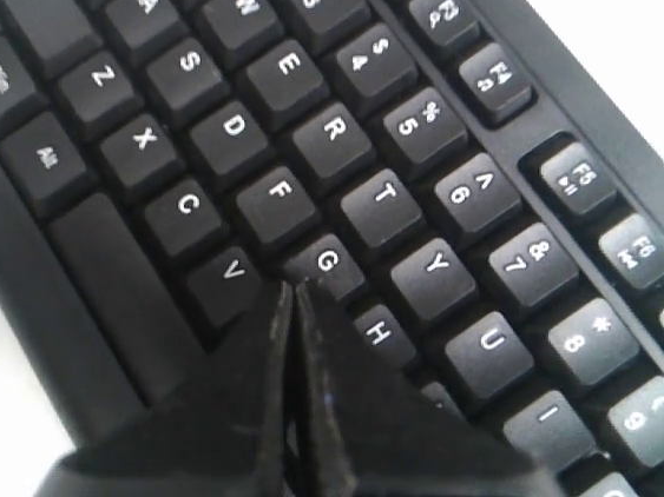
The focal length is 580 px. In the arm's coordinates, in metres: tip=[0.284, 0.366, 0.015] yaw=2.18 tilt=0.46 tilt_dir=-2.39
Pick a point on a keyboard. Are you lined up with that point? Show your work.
Keyboard: at (166, 120)
Where the gripper would land: (294, 349)
Gap right in the image ≈ -0.032 m
Gap up in the image ≈ 0.052 m
Image right, in the arm's axes = (cos(yaw), sin(yaw)) = (cos(2.18), sin(2.18)) = (-0.572, 0.820)
Image up, in the arm's axes = (-sin(yaw), cos(yaw)) = (-0.820, -0.572)
Move = gap right × image right + gap up × image up = -0.032 × (-0.572, 0.820) + 0.052 × (-0.820, -0.572) = (-0.024, -0.056) m
Goal = tip + move = (0.284, 0.366) + (-0.024, -0.056) = (0.260, 0.310) m
Distance to move = √((-0.024)² + (-0.056)²) = 0.061 m
Lined up (within 0.02 m)? 0.061 ≥ 0.02, so no
